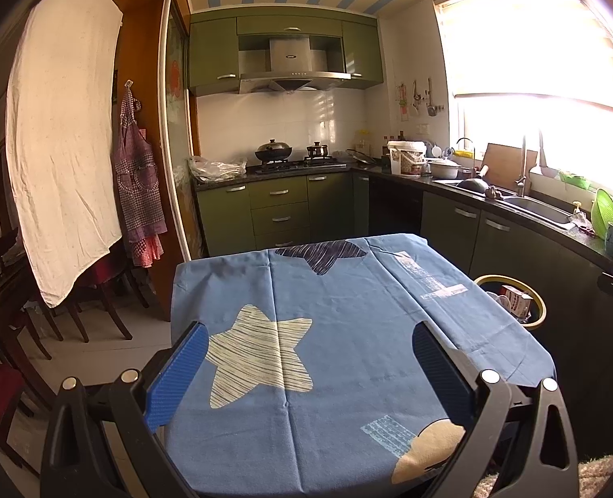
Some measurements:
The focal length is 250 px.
What's the distance to the spot at pixel <306, 195> from the camera position (m)?
The camera is 1.98 m from the spot at pixel <306, 195>.

Range to the spot at pixel <380, 415> (m)?
About 0.24 m from the camera.

Any idea how far the spot at pixel <286, 137> is from the spot at pixel <380, 415> (m)?
My estimate is 2.40 m.

Tell which is farther away: the spot at pixel <354, 324> or the spot at pixel <243, 245>.
The spot at pixel <243, 245> is further away.

The spot at pixel <286, 137> vs the spot at pixel <98, 293>: how much deeper into the scene is the first (m)?
The spot at pixel <286, 137> sits 1.13 m further back.

Estimate depth: the spot at pixel <270, 143>. Use m.
2.01 m.

How far is the spot at pixel <306, 195> away from the spot at pixel <270, 143> (m)?
Roughly 0.58 m in a straight line.

